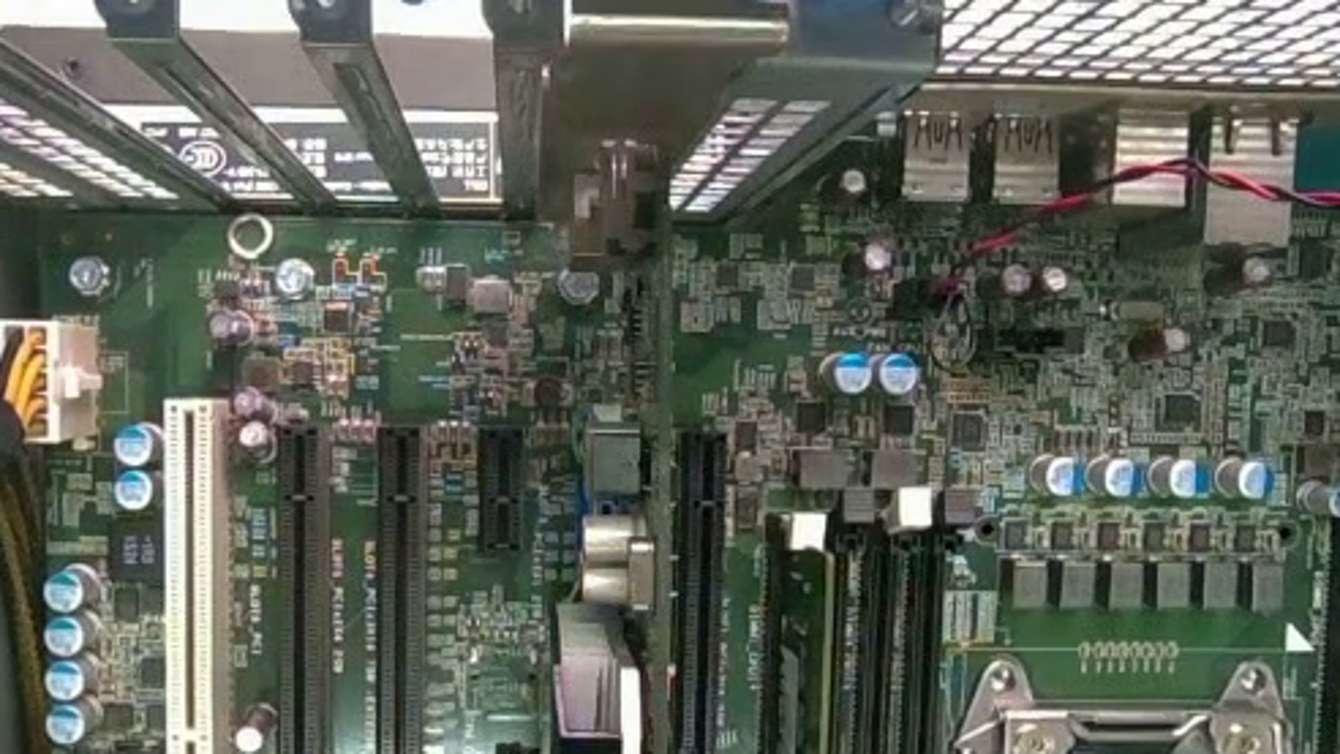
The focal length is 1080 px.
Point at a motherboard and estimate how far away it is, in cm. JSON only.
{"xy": [968, 523], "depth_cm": 20.8}
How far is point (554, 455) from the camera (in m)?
0.224
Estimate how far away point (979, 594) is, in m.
0.229
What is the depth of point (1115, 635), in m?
0.230
